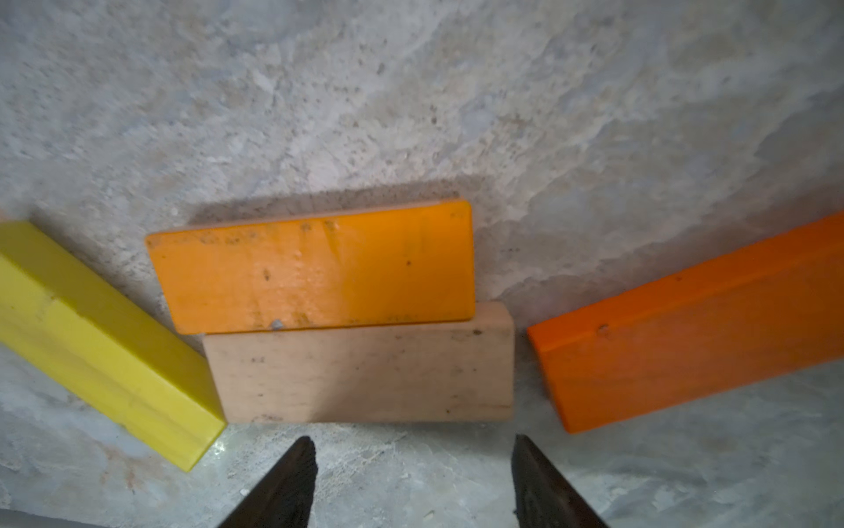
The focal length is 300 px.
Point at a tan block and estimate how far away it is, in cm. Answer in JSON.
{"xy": [402, 372], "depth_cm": 8.4}
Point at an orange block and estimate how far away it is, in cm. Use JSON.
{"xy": [740, 320], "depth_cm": 7.4}
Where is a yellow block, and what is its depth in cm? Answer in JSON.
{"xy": [71, 325], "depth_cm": 9.0}
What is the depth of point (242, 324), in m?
0.084
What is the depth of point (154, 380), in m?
0.095
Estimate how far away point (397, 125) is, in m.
0.081
